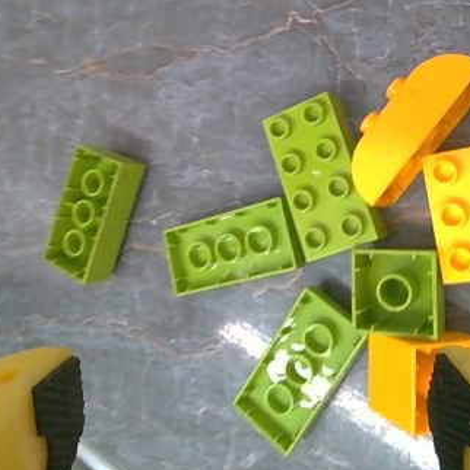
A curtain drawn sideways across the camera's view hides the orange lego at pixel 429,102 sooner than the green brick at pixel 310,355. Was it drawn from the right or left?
right
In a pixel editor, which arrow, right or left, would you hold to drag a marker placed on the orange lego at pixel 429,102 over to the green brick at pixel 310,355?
left
